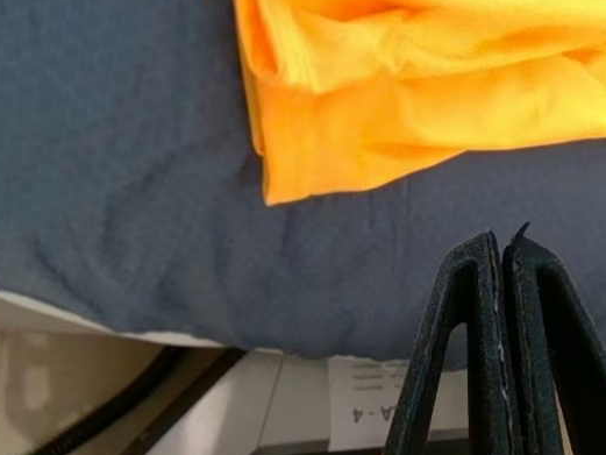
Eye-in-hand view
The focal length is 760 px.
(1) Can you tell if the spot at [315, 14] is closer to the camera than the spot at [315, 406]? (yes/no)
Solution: Yes.
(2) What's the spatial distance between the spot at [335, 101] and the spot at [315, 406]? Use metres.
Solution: 0.371 m.
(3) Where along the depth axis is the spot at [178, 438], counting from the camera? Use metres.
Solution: 0.607 m.
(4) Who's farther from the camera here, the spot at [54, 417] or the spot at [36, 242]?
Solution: The spot at [54, 417].
